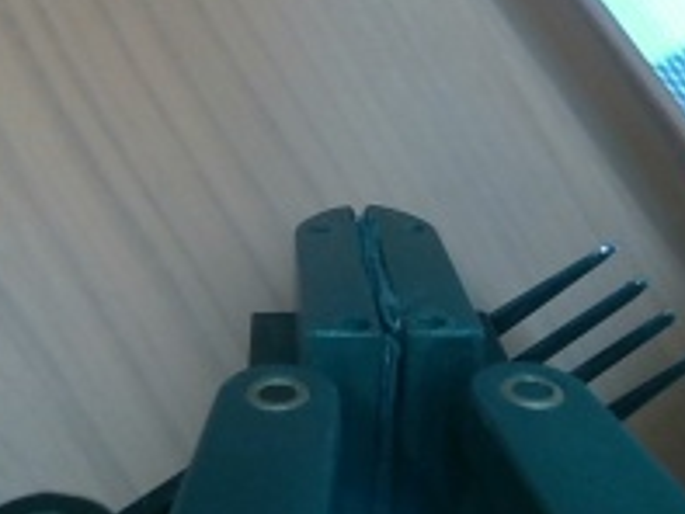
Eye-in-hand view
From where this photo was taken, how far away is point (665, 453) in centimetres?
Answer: 11.9
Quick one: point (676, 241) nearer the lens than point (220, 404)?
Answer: Nope
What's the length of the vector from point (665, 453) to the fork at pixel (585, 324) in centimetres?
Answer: 2.2
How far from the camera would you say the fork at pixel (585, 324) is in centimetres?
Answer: 12.0
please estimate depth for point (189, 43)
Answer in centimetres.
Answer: 12.6
